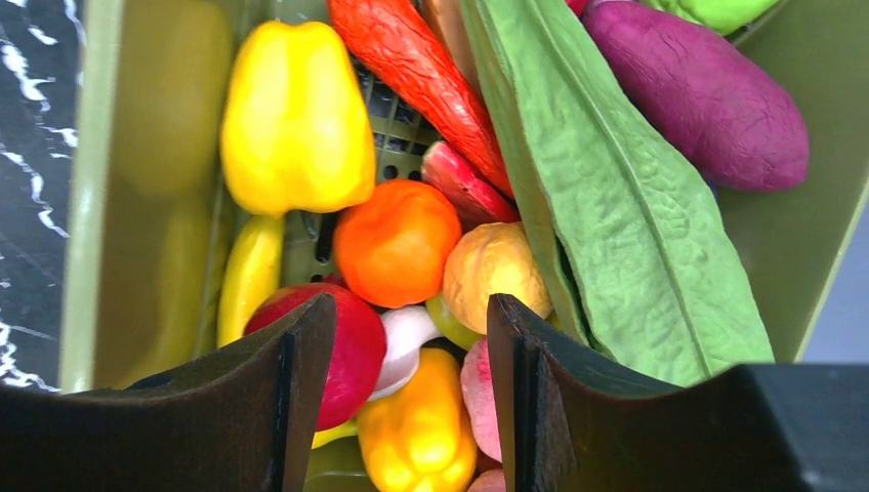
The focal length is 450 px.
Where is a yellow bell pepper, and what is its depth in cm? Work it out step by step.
Position in the image: (297, 137)
Edges: (224, 121), (366, 112)
Size in pixels = √((366 − 224)² + (121 − 112)²) = 142 px
Physical size ≈ 6.2 cm
Distance from the camera = focal length × physical size ÷ size in pixels = 450 × 6.2 ÷ 142 = 19.6 cm
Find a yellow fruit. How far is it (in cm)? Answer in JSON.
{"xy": [490, 261], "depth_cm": 20.2}
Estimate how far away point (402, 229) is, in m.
0.219
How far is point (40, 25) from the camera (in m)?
0.235
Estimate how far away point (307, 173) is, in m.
0.199
